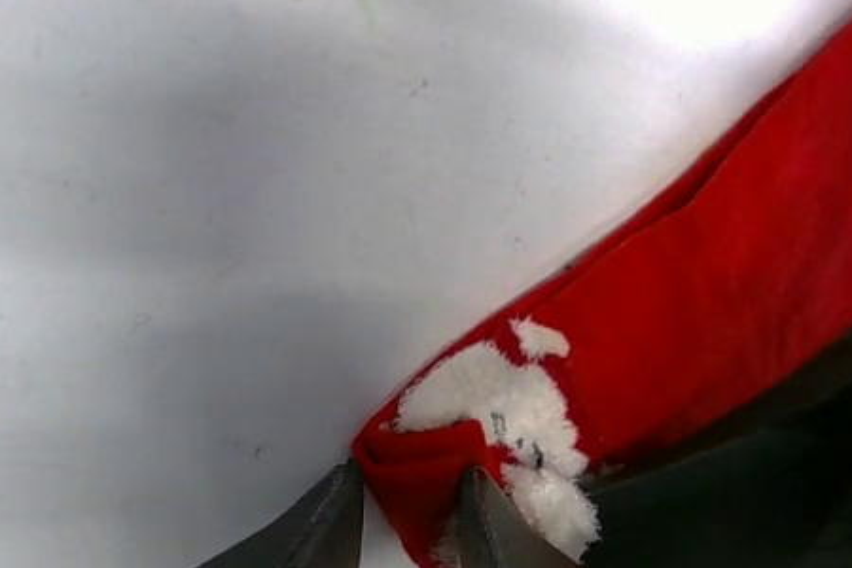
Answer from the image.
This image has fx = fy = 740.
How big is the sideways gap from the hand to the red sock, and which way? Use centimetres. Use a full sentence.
Measured sideways from the fingers, the position of the red sock is 8.7 cm to the right.
